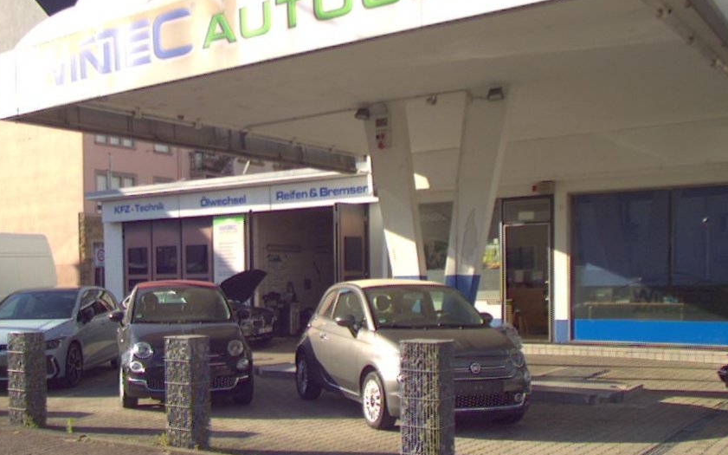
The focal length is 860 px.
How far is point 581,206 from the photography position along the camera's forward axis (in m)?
17.5

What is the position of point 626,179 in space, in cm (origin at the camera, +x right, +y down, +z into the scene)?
(464, -81, 1706)

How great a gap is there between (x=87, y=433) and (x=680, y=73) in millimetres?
8648

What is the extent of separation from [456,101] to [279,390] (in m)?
4.83

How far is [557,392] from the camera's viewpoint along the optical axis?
1098 centimetres

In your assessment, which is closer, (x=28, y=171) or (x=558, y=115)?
(x=558, y=115)

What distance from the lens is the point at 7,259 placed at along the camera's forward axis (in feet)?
48.0

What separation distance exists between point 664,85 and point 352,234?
337 inches

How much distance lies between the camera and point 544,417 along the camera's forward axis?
982 cm

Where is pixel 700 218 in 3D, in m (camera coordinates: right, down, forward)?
(5.73, -0.10, 16.54)

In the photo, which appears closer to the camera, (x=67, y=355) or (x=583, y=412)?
(x=583, y=412)

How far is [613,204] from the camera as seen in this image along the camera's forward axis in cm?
1726

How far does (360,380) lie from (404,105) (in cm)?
487

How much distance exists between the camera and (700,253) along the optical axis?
54.2 feet

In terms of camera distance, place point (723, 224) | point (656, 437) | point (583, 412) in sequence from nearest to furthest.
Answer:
point (656, 437), point (583, 412), point (723, 224)

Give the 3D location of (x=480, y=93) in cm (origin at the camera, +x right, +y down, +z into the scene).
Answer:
(149, -173, 1225)

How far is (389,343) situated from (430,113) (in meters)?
5.78

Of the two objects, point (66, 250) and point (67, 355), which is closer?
point (67, 355)

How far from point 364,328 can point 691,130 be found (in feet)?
29.2

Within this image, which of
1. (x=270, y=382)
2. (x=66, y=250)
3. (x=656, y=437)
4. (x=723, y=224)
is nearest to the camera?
(x=656, y=437)

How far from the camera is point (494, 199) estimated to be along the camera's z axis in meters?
12.3

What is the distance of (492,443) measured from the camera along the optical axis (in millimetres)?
8127

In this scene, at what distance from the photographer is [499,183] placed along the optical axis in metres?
12.3
